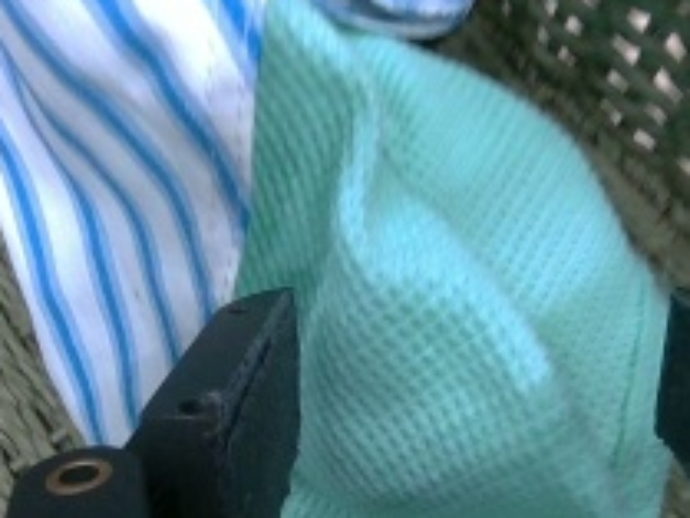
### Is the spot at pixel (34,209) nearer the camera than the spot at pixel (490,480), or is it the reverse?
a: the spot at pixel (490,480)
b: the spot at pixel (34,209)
a

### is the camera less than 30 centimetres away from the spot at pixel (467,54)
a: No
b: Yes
b

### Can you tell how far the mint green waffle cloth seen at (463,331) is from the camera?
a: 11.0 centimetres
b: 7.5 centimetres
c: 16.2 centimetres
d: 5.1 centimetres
a

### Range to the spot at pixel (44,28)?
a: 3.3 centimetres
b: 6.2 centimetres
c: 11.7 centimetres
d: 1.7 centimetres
c

